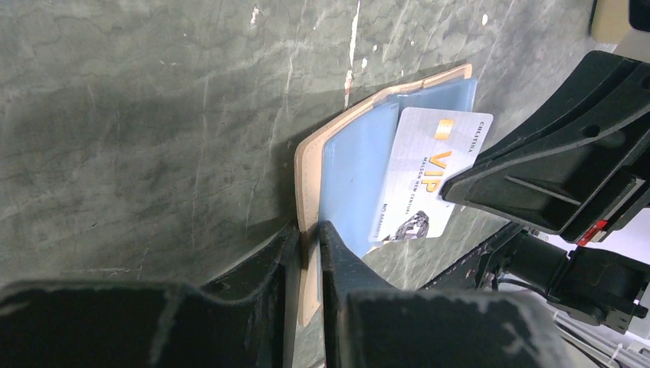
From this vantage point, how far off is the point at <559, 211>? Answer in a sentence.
From the viewpoint of this photo, the point at <559, 211> is 0.20 m away.
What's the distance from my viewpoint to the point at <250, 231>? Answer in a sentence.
From the lens, the point at <250, 231> is about 0.14 m away.
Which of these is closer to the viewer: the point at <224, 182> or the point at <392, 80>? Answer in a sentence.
Between the point at <392, 80> and the point at <224, 182>, the nearer to the camera turns out to be the point at <224, 182>.
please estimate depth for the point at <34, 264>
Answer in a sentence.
In camera coordinates, the point at <34, 264> has a depth of 0.09 m.
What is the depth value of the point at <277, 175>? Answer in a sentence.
The point at <277, 175> appears at a camera distance of 0.14 m.
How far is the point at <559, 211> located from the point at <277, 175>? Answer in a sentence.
A string stretched from the point at <559, 211> to the point at <277, 175> would measure 0.18 m.
